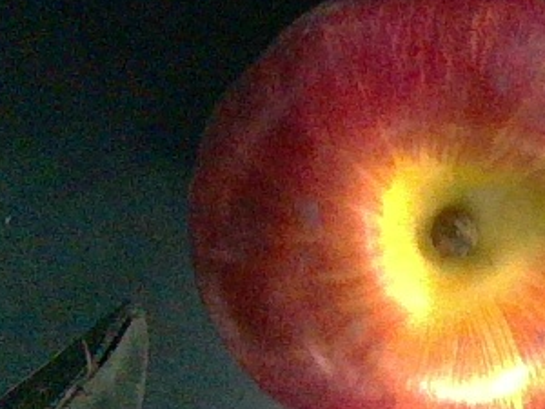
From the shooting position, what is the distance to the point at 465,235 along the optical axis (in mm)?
101

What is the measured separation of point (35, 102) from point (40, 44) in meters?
0.013

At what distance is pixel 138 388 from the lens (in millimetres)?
102

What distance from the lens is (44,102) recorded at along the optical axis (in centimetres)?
16.8

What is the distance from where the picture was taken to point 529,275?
0.100 m

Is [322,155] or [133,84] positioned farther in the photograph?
[133,84]

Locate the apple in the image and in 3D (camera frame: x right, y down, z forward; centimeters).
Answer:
[431, 213], at (2.2, 0.1, 10.0)

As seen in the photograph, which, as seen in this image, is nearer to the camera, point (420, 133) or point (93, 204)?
point (420, 133)

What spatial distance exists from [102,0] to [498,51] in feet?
0.330

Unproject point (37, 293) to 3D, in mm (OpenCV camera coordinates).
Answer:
(-52, 20, 172)

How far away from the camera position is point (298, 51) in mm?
104

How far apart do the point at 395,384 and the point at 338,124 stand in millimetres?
37

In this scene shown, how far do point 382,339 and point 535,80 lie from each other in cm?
4.2

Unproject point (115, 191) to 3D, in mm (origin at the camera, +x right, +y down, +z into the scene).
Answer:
(-34, -3, 169)

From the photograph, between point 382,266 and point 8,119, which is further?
point 8,119

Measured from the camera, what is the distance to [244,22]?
164 millimetres

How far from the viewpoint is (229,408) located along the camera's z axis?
0.565ft

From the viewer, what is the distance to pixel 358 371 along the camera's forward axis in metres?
0.102
